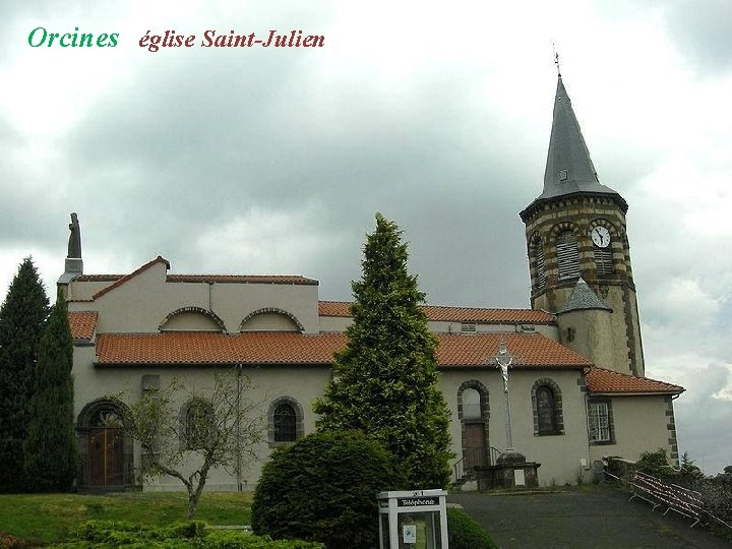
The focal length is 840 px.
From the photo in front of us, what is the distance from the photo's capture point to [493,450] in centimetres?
3328

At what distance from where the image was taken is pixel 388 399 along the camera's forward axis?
22.0 m

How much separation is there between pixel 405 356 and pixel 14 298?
46.9ft

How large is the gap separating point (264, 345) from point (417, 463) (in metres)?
12.4

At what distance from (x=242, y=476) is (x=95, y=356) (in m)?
6.78

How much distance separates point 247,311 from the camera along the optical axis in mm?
34500

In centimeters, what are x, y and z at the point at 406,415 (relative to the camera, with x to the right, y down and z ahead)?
(105, 366, 2188)

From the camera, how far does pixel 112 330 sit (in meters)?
32.8

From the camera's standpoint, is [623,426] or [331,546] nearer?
[331,546]

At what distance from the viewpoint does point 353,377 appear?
22391mm

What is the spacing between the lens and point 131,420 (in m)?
24.8

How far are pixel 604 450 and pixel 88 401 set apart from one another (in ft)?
67.6

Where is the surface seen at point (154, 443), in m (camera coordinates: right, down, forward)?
(-7.08, 5.65, 28.06)

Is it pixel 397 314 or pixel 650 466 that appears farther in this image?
pixel 650 466

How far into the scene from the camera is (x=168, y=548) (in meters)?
11.3

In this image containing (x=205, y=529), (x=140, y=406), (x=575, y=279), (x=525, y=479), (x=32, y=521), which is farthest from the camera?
(x=575, y=279)

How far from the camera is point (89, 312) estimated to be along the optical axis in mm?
32656

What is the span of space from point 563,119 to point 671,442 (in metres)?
20.4

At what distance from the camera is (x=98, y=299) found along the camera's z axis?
108 ft

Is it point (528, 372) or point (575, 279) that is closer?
point (528, 372)

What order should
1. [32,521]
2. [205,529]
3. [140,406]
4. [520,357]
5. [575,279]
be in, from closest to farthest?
[205,529] < [32,521] < [140,406] < [520,357] < [575,279]

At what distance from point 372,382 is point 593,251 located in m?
25.3

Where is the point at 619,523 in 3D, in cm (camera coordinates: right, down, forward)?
(716, 702, 2373)
